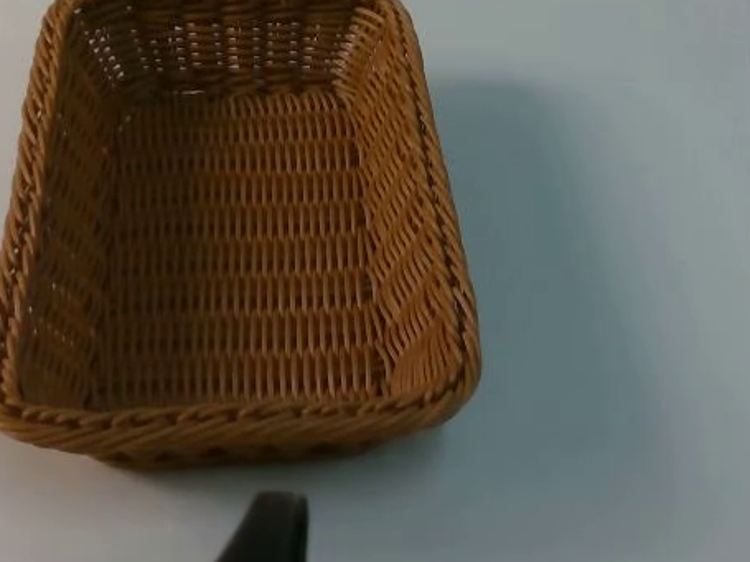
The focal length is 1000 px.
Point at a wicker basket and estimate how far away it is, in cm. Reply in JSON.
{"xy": [229, 282], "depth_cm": 49.5}
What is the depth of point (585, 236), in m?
0.530
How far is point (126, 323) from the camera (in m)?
0.477
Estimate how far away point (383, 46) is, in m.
0.536
